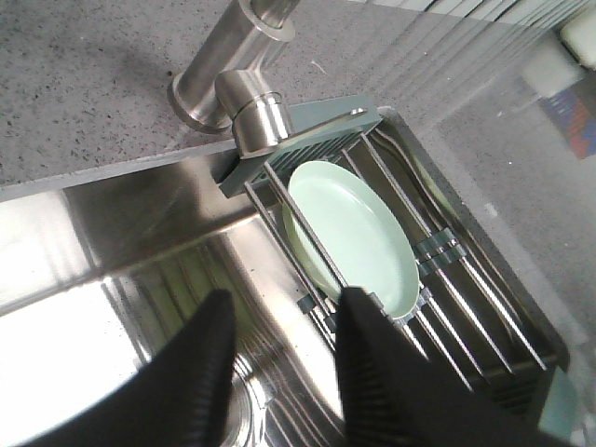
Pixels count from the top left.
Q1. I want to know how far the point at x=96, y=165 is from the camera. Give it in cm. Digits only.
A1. 27.5

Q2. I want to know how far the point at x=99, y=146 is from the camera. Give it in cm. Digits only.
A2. 28.3

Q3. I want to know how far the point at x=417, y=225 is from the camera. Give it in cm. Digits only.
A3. 52.4

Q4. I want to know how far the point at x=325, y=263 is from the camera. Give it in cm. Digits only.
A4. 39.1

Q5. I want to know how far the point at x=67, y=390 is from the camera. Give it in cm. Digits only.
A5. 35.5

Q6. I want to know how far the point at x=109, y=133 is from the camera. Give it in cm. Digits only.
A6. 29.3

